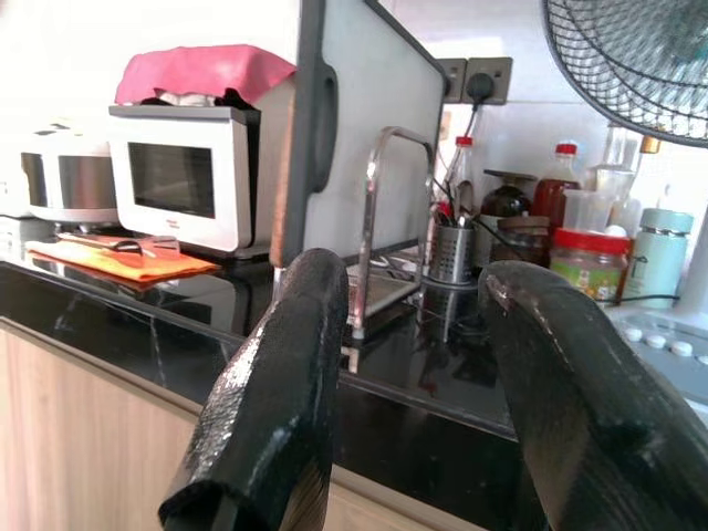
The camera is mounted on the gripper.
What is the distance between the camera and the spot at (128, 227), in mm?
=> About 838mm
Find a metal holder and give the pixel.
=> (449, 252)
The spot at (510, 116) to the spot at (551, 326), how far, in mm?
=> About 839mm
